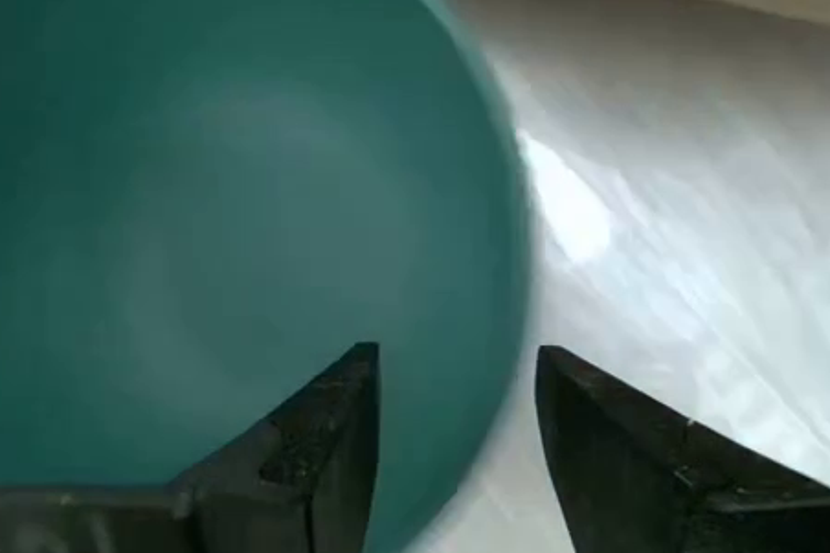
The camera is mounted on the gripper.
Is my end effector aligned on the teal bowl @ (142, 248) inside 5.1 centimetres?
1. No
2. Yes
1. No
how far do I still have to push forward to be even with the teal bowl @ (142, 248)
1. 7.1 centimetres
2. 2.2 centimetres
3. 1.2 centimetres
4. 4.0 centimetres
1. 7.1 centimetres
